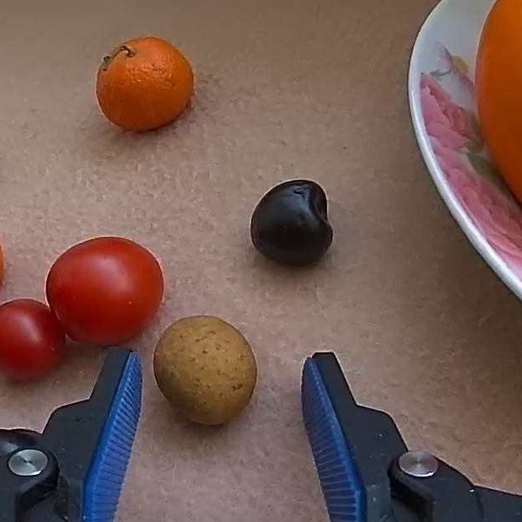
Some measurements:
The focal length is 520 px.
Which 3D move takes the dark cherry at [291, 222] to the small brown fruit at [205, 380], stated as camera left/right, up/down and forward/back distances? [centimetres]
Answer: 2.3cm to the left, 3.7cm down and 2.2cm back
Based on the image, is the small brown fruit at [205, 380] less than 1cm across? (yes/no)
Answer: No
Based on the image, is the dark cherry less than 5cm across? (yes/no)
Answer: Yes
